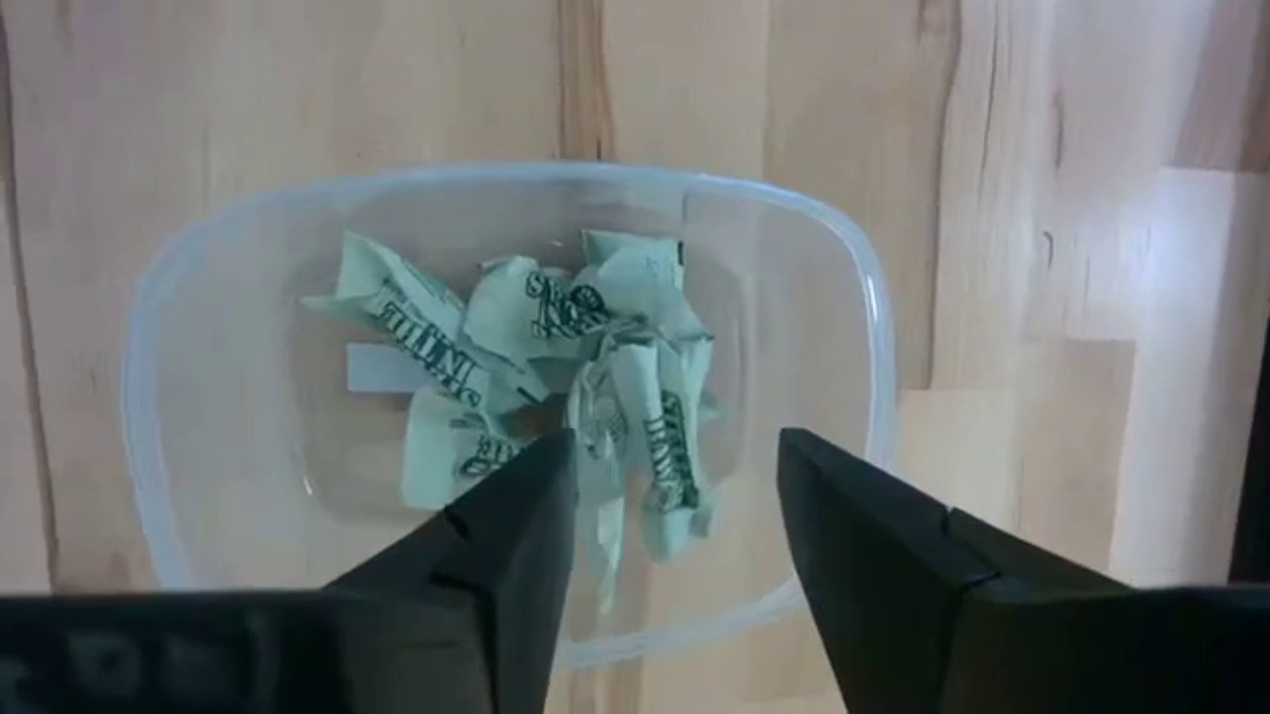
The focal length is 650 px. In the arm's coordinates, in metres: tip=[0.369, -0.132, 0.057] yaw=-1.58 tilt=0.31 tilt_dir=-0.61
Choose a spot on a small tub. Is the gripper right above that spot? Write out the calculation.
Small tub: pixel (262, 449)
Going straight down, the gripper lands at: (643, 415)
Gap right in the image ≈ -0.090 m
Gap up in the image ≈ -0.010 m
Image right, in the arm's axes = (cos(yaw), sin(yaw)) = (cos(-1.58), sin(-1.58)) = (-0.009, -1.000)
Image up, in the arm's axes = (-sin(yaw), cos(yaw)) = (1.000, -0.009)
Move = gap right × image right + gap up × image up = -0.090 × (-0.009, -1.000) + (-0.010) × (1.000, -0.009) = (-0.009, 0.090) m
Target = tip + move = (0.369, -0.132) + (-0.009, 0.090) = (0.360, -0.042) m
Length of the move = √((-0.009)² + 0.090²) = 0.090 m
Lined up (within 0.02 m)? 0.090 ≥ 0.02, so no
